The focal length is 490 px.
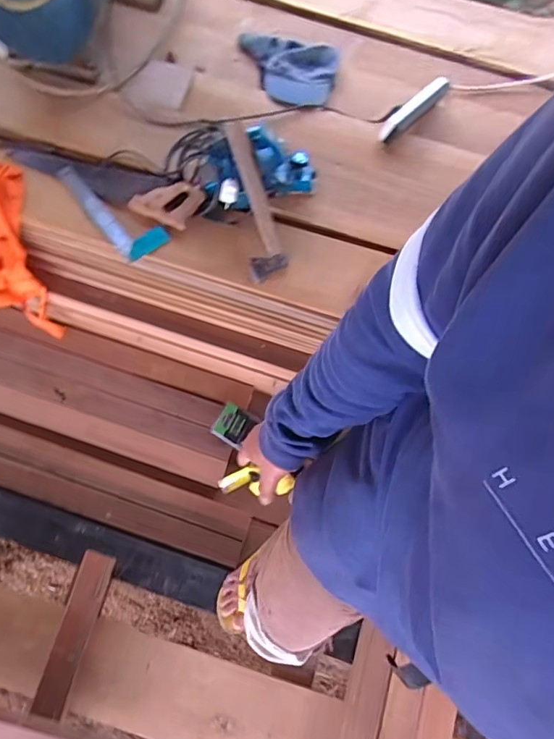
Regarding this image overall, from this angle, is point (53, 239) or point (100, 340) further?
point (100, 340)

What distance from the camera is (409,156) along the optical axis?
51.97 inches

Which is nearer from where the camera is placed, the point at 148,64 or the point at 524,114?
the point at 148,64

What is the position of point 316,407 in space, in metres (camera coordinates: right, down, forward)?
(0.038, 0.042, 0.522)

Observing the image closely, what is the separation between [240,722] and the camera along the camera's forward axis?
3.361 ft

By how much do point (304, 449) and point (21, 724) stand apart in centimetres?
85.7

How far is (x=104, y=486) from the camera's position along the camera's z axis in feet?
3.918

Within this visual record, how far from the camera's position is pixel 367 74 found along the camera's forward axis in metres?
1.430

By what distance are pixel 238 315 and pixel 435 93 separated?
2.555ft

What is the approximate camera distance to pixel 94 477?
1.198 meters

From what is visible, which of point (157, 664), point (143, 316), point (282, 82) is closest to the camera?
point (157, 664)

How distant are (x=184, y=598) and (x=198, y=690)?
0.617 feet

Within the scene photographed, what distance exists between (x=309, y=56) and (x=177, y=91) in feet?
1.216

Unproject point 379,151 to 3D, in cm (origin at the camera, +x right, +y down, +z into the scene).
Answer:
(24.4, -54.0, 130.2)

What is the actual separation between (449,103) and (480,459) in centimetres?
144.8

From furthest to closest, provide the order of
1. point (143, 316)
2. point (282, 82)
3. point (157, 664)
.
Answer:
point (282, 82) → point (143, 316) → point (157, 664)

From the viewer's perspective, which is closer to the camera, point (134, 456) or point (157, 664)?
point (157, 664)

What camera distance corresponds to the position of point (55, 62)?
1219 mm

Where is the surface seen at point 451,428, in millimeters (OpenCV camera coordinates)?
(84, 30, 256)

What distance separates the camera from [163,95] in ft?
4.233

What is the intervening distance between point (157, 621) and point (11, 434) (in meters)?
1.044

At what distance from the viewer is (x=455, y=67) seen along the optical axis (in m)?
1.509

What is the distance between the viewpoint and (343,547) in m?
0.515
